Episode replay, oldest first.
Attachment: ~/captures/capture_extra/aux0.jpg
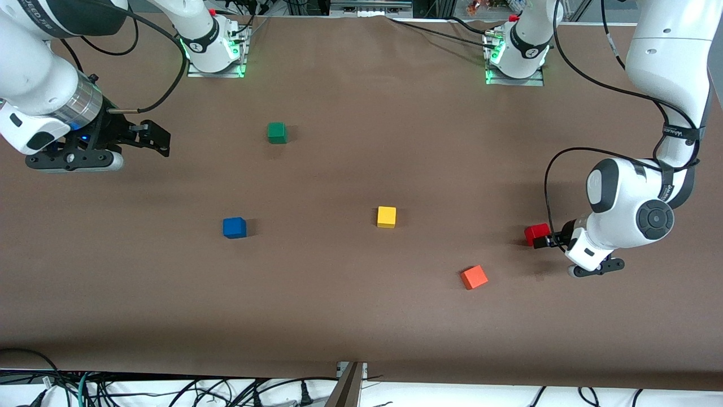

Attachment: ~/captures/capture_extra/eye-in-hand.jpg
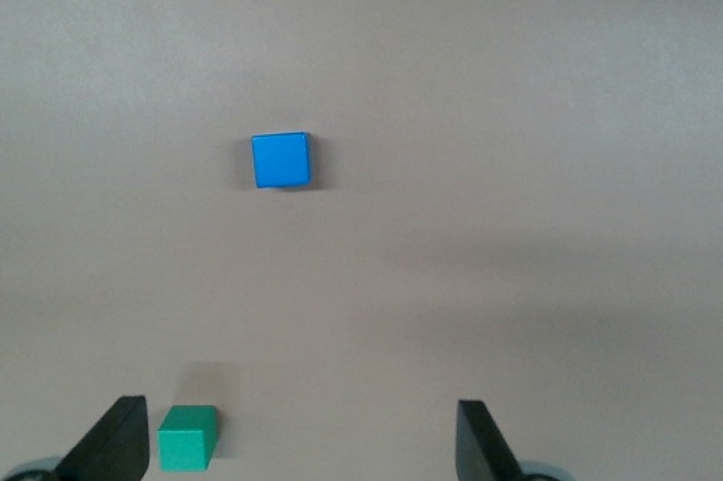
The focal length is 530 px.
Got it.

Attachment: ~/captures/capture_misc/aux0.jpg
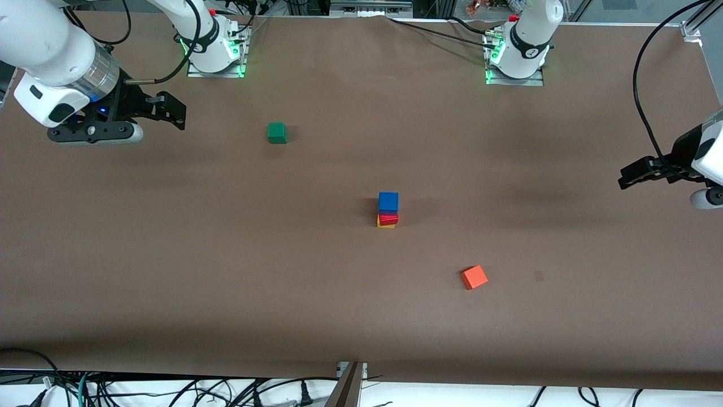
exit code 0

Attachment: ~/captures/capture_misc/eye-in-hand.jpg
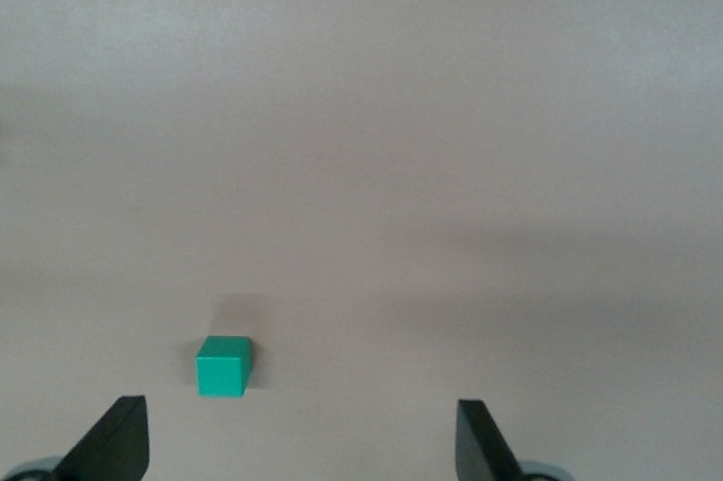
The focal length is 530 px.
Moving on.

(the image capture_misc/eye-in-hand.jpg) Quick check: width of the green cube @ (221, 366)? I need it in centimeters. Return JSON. {"estimate_cm": 6.1}
